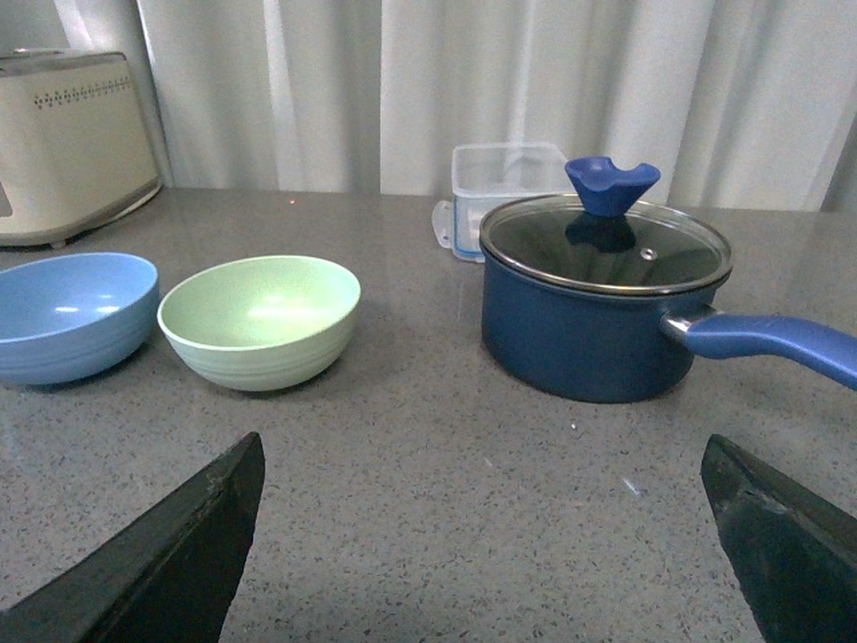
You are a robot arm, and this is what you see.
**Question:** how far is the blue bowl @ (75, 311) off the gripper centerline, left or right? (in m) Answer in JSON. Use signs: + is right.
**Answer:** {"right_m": -0.288}

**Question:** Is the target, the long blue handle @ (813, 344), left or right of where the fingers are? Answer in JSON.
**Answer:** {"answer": "right"}

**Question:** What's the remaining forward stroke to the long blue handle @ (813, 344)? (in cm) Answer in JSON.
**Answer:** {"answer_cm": 13.3}

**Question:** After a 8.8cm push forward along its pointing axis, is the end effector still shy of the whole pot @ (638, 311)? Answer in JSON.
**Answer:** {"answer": true}

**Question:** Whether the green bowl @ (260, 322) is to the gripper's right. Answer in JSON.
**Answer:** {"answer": false}

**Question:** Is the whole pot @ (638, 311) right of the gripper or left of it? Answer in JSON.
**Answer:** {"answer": "right"}

